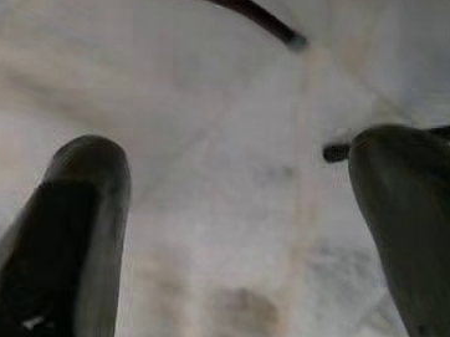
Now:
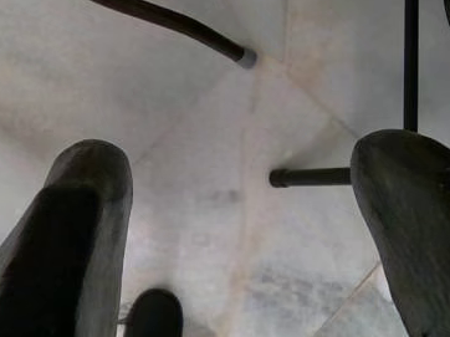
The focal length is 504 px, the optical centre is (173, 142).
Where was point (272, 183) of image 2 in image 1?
[326, 159]
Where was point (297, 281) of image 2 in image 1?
[355, 253]
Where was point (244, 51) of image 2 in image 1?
[293, 35]
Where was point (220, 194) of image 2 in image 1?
[276, 170]
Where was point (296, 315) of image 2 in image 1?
[355, 287]
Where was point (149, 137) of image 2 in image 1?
[205, 117]
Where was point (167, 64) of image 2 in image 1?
[220, 48]
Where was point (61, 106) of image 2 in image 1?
[120, 89]
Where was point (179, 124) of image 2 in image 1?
[233, 105]
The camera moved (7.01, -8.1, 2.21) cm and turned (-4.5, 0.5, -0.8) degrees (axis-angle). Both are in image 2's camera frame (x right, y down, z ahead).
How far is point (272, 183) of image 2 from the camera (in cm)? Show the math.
Match in image 1: (326, 159)
Lens distortion: small
Corrected for the turn = (326, 159) rotated by (4.5, -0.5, 0.8) degrees = (321, 122)
Disparity in y = 122 - 183 = -61 px
Pixels from centre = 122 - 142 = -20 px
Depth = (focal length · move down - pixels from centre · move ahead) / disparity = (504 · (-8.1) - (-20) · 2.21) / (-61) = (-4082.4 - (-44.2)) / (-61) = -4038.2 / (-61) = 66.2 cm
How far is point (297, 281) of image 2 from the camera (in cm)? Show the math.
Match in image 1: (355, 253)
Lens distortion: small
Corrected for the turn = (355, 253) rotated by (4.5, -0.5, 0.8) degrees = (346, 214)
Disparity in y = 214 - 281 = -67 px
Pixels from centre = 214 - 142 = 72 px
Depth = (focal length · move down - pixels from centre · move ahead) / disparity = (504 · (-8.1) - 72 · 2.21) / (-67) = (-4082.4 - 159.12) / (-67) = -4241.52 / (-67) = 63.3 cm
